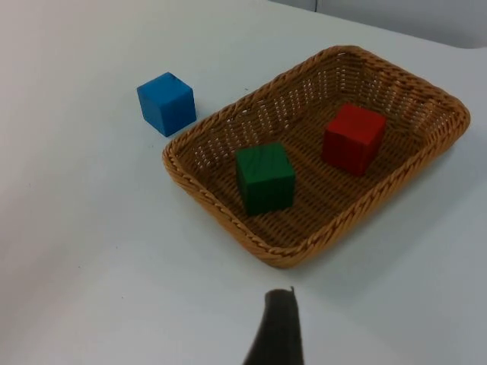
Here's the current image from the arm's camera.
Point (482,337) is 0 mm above the table.
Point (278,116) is 30 mm above the table.
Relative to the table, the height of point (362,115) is 62 mm.
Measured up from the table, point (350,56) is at 62 mm.
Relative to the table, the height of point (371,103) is 22 mm.
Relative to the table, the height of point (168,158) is 64 mm.
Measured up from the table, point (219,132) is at 50 mm.
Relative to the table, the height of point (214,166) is 18 mm.
